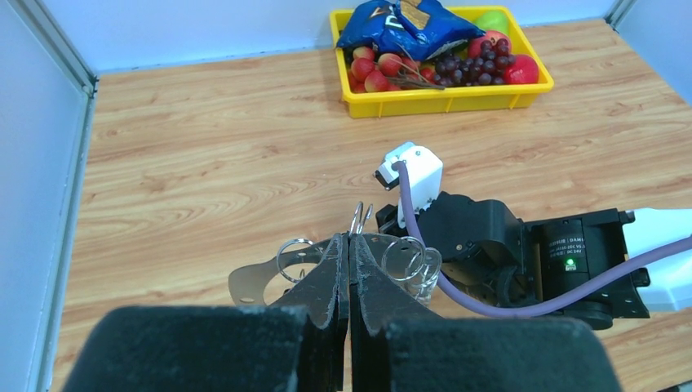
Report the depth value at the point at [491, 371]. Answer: Roughly 31 millimetres
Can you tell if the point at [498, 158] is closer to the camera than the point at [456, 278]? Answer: Nope
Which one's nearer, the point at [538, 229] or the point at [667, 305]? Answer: The point at [667, 305]
